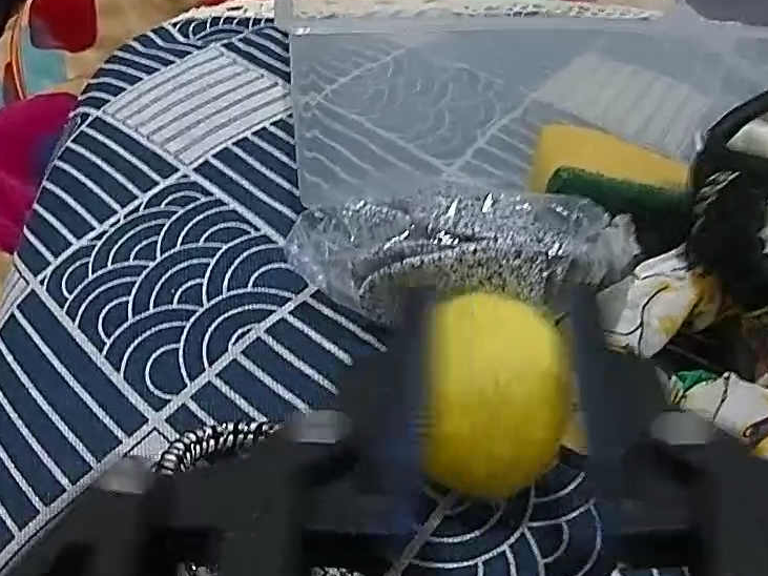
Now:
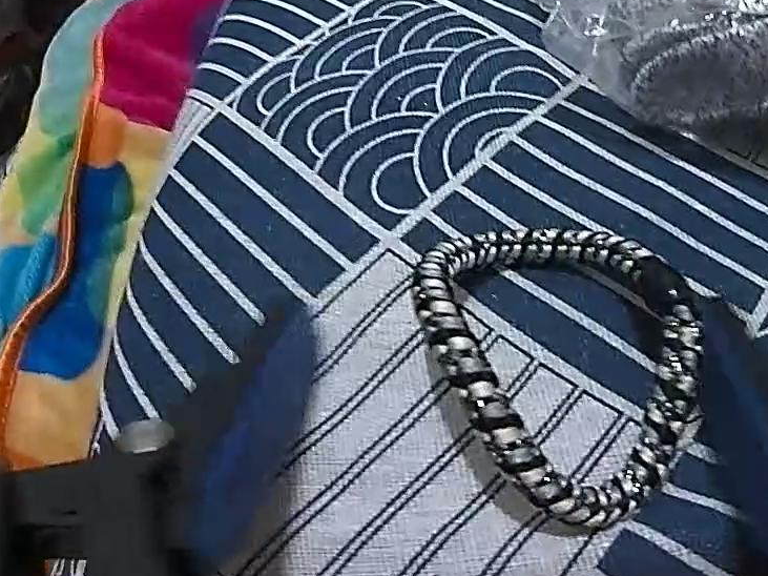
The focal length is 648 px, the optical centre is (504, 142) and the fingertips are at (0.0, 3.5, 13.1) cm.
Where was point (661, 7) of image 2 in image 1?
[387, 224]
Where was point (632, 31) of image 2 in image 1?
[361, 246]
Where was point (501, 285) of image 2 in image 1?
[238, 463]
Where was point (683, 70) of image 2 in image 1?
[397, 285]
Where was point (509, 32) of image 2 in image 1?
[270, 227]
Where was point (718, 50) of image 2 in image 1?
[423, 272]
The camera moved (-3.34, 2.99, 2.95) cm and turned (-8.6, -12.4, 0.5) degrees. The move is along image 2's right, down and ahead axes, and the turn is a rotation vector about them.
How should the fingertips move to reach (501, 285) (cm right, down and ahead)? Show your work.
Same point in image 1: (238, 463)
Lens distortion: too large to triangulate
Depth ≈ 13.2 cm
Right of the camera = (x - centre x) · depth / focal length = (501 - 504) · 13.2 / 648 = -0.1 cm
Down from the camera = (y - centre y) · depth / focal length = (285 - 142) · 13.2 / 648 = 2.9 cm
Offset = (right, down, depth) - fingertips = (-0.1, 2.9, 13.2) - (0.0, 3.5, 13.1) = (-0.1, -0.6, 0.1) cm
Would closing now pinch that exact spot? yes
